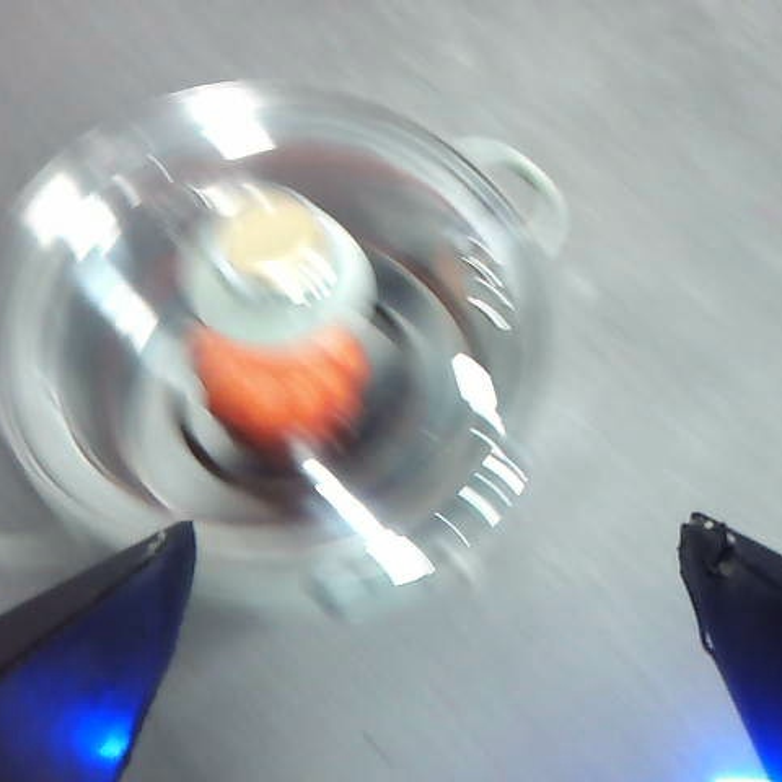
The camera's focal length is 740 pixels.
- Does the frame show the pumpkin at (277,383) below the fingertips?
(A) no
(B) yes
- A
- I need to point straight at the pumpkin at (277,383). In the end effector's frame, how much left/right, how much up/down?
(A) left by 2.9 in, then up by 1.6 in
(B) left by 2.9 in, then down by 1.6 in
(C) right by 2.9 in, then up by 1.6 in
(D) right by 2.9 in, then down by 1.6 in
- B
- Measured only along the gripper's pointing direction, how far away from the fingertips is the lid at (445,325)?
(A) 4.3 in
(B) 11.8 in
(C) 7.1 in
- B
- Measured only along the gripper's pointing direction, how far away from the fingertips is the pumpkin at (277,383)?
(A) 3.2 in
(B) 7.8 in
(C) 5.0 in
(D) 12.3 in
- B
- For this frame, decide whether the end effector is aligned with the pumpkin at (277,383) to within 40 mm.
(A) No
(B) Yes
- A
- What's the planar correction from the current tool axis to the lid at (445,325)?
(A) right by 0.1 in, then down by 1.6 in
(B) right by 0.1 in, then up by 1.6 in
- A
